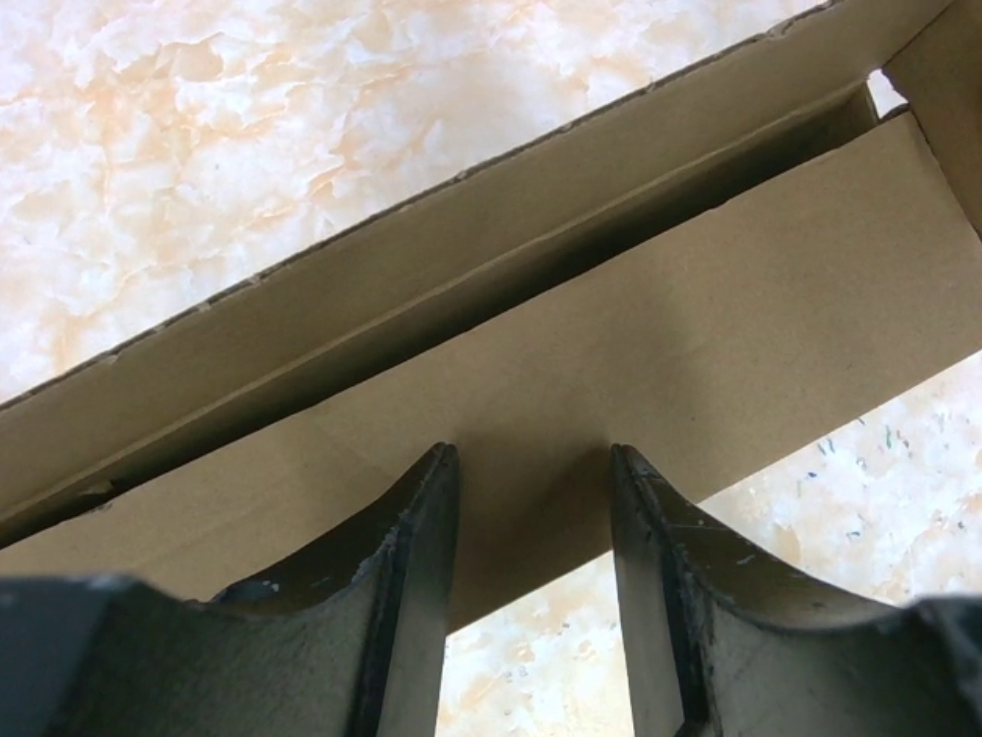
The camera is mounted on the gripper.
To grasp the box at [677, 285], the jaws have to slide right.
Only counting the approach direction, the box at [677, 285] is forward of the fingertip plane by 3.3 centimeters.
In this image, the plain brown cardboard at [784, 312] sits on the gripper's right.
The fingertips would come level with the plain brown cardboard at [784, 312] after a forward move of 2.9 centimeters.
